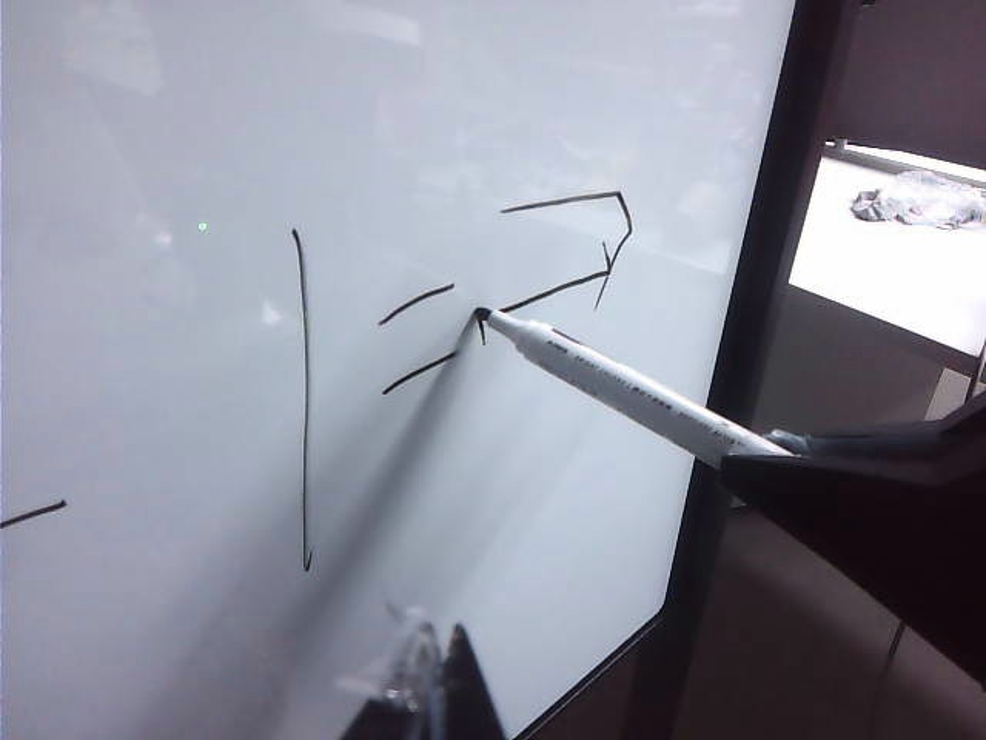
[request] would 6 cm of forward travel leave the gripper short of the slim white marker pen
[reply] yep
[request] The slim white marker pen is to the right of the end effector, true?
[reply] yep
